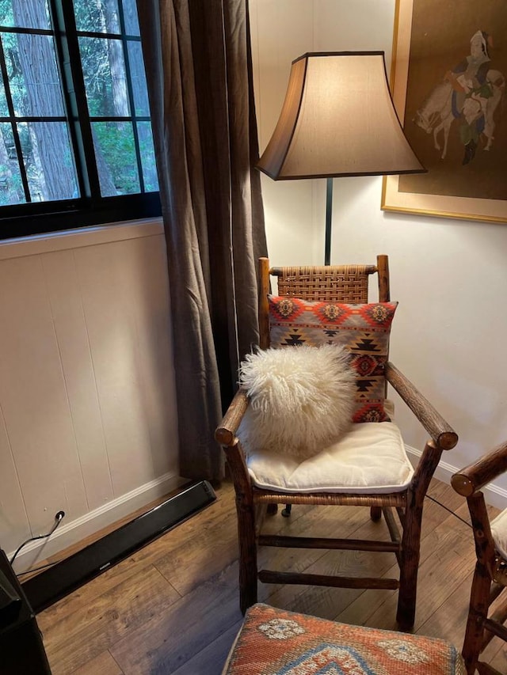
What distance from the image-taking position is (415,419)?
2074 mm

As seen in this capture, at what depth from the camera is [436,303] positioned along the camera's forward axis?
1.89 metres

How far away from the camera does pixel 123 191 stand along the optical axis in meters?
1.76

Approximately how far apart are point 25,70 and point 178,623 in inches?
67.7

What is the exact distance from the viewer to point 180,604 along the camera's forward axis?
1.55 meters

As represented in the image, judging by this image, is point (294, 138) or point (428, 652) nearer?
point (428, 652)

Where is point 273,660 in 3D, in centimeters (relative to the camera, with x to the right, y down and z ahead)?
(4, 63, 98)

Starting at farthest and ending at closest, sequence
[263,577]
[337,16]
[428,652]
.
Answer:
1. [337,16]
2. [263,577]
3. [428,652]

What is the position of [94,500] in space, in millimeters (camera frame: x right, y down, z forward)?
(-586, 602, 1841)

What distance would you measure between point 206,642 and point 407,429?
1170 mm

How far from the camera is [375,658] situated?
3.21 feet

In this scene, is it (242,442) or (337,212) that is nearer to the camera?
(242,442)

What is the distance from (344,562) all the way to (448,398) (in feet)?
2.43

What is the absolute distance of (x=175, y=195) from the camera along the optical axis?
1640 millimetres

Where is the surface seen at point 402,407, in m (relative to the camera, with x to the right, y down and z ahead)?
(0.64, 0.30, 2.14)

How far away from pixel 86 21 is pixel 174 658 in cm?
191

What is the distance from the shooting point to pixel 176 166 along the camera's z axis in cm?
161

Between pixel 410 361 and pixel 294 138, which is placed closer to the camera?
pixel 294 138

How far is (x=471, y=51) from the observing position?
155cm

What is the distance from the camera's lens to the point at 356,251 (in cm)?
213

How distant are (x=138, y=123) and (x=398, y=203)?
1.00m

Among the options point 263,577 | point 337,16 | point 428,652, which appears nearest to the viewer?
point 428,652

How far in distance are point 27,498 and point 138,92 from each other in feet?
4.66
